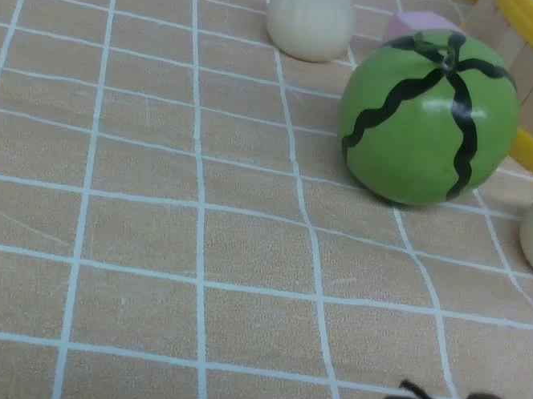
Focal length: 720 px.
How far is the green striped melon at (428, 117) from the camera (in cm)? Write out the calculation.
Actual span ≈ 7.2 cm
Opposite edges: (428, 31), (428, 203)
Span in the image = 203 - 31 = 172 px
Distance = focal length * actual span / span in the image = 720 * 7.2 / 172 = 30.1 cm
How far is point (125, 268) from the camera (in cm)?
27.2
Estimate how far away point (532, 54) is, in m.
0.374
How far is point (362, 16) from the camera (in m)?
0.471
